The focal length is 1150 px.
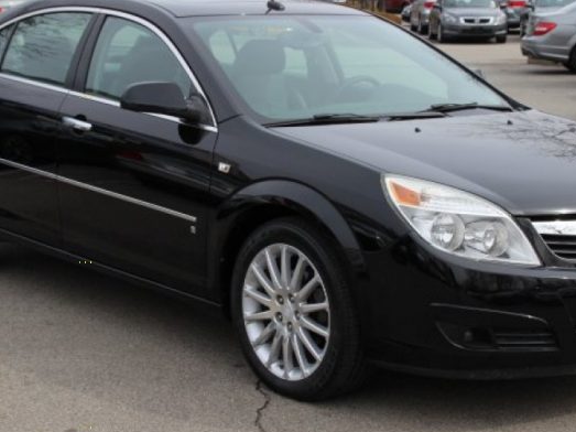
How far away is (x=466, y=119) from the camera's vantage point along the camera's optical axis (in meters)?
5.30

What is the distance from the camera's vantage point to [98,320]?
581cm

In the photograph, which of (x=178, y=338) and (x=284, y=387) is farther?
(x=178, y=338)

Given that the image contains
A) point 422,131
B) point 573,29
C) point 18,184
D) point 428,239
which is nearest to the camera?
point 428,239

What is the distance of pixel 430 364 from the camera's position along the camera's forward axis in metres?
4.27

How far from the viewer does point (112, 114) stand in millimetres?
5469

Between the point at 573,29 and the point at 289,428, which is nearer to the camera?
the point at 289,428

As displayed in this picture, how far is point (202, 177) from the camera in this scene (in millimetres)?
4960

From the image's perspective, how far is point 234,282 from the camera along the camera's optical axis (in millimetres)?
4833

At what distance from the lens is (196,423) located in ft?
14.5

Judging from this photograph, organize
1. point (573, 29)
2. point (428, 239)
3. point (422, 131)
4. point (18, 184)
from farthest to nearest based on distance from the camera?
1. point (573, 29)
2. point (18, 184)
3. point (422, 131)
4. point (428, 239)

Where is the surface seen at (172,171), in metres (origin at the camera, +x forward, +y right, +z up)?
(5.09, -0.51, 0.20)

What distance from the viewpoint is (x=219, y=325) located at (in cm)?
572

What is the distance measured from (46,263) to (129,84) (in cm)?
183

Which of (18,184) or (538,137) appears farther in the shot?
(18,184)

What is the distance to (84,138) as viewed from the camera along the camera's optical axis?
18.3 feet

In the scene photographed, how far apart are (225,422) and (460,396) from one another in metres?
0.98

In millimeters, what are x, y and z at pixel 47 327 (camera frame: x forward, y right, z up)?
(5689, -1181, -550)

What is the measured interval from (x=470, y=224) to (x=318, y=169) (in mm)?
670

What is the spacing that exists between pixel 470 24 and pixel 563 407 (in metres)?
26.3

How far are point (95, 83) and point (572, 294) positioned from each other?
2.68 metres

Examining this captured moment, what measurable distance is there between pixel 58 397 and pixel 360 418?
1245mm

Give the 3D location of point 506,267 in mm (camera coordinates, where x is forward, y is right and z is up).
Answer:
(4143, 784, -184)
